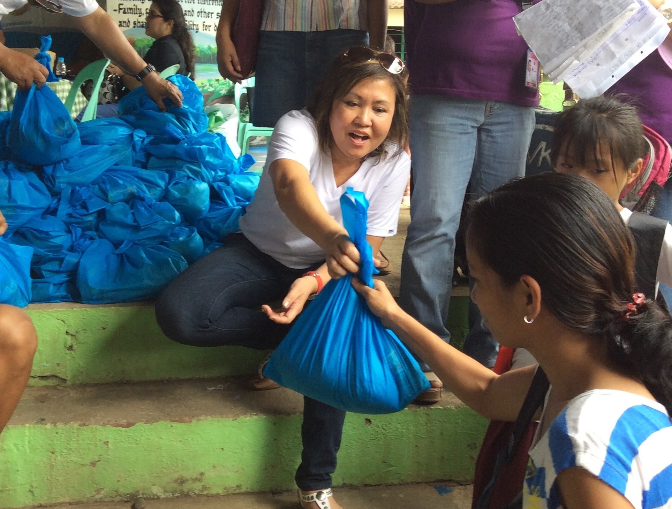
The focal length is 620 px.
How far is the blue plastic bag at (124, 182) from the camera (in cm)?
226.2
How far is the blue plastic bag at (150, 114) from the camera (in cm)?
250.0
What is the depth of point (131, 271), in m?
2.049
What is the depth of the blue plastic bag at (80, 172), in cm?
220.9
